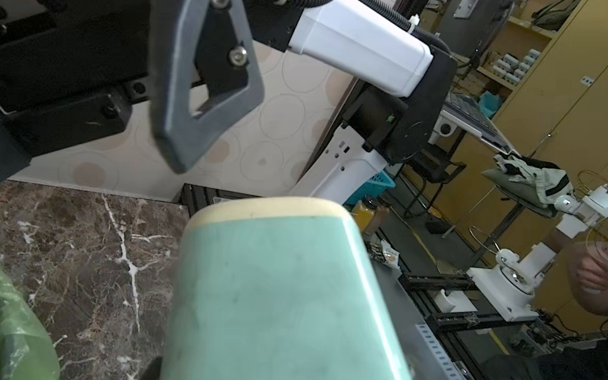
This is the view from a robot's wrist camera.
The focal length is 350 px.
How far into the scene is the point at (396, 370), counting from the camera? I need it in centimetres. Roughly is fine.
around 7 cm
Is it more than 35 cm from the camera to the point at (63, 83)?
no
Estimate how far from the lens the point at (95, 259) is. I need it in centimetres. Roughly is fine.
around 52 cm
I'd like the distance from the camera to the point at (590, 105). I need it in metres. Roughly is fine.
around 2.92 m
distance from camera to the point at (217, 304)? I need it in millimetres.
around 79 mm
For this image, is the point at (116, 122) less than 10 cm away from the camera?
no
